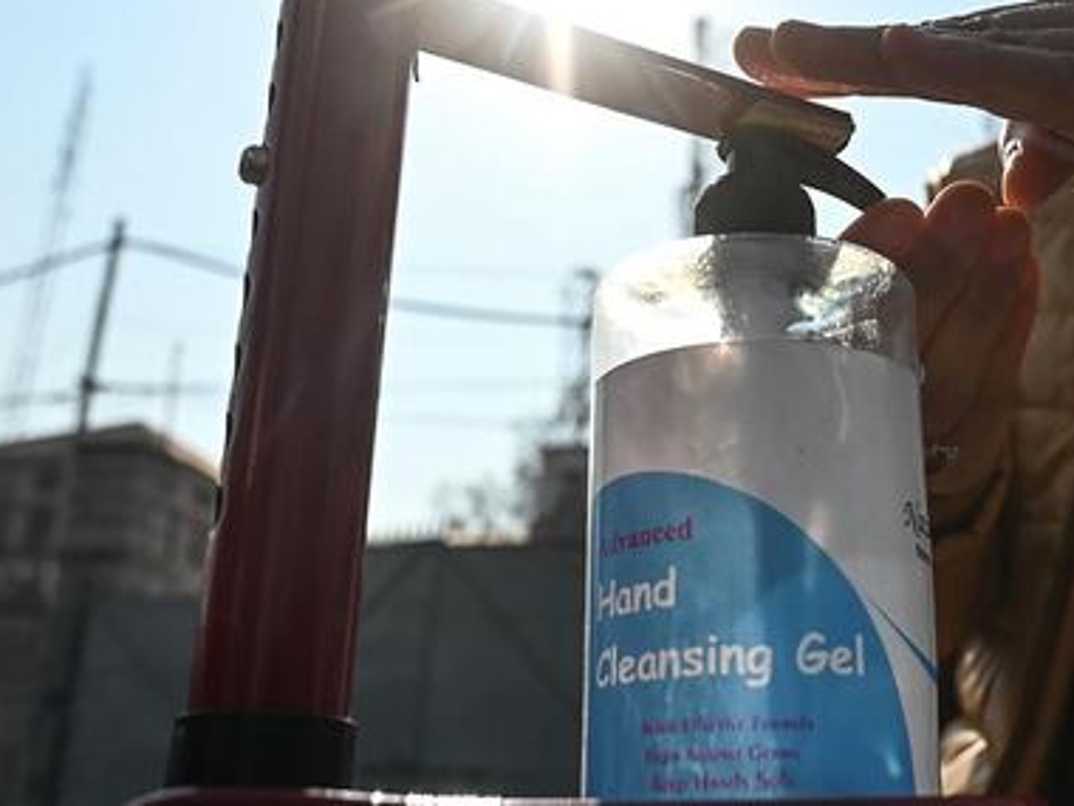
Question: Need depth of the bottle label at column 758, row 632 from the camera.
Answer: The image puts the bottle label at column 758, row 632 at a depth of 34.1cm.

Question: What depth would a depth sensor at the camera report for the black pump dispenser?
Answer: The distance from the camera to the black pump dispenser is 38.9cm.

